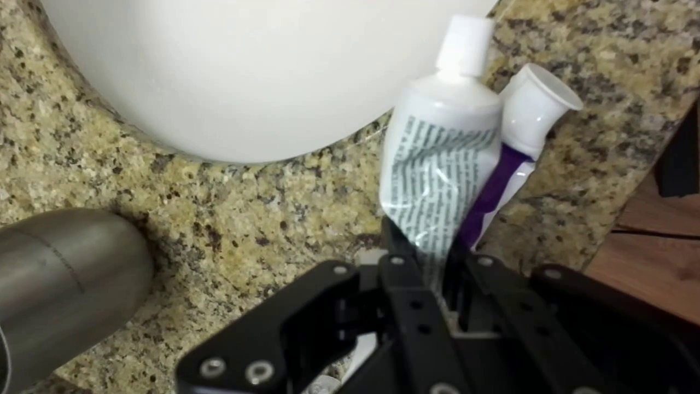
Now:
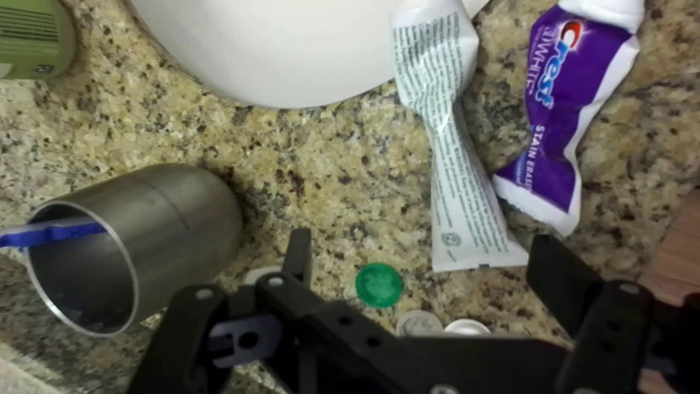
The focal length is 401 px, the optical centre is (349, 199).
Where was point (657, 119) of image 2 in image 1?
[546, 226]
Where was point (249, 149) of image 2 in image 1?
[167, 198]
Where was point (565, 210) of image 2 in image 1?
hidden
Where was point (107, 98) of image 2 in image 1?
[14, 122]
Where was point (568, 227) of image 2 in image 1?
hidden
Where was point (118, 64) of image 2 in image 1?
[29, 90]
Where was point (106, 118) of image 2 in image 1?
[11, 143]
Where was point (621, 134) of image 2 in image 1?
[516, 235]
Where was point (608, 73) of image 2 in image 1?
[505, 186]
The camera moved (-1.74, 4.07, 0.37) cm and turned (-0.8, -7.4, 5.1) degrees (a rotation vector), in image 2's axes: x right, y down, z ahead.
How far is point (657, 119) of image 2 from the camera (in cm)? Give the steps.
Match in image 1: (546, 226)
Lens distortion: small
Without the rotation = (546, 226) rotated by (0.8, 7.4, -5.1) degrees = (616, 201)
Parallax in y = 201 - 119 = 82 px
Pixels from centre = 201 - 199 = 2 px
Depth = (focal length * move down - pixels from centre * move ahead) / parallax = (401 * 4.07 - 2 * 0.37) / 82 = (1632.07 - 0.74) / 82 = 1631.33 / 82 = 19.9 cm
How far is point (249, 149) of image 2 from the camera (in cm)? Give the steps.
Match in image 1: (167, 198)
Lens distortion: small
Without the rotation = (167, 198) rotated by (0.8, 7.4, -5.1) degrees = (227, 206)
Parallax in y = 206 - 149 = 57 px
Pixels from centre = 206 - 199 = 7 px
Depth = (focal length * move down - pixels from centre * move ahead) / parallax = (401 * 4.07 - 7 * 0.37) / 57 = (1632.07 - 2.59) / 57 = 1629.48 / 57 = 28.6 cm
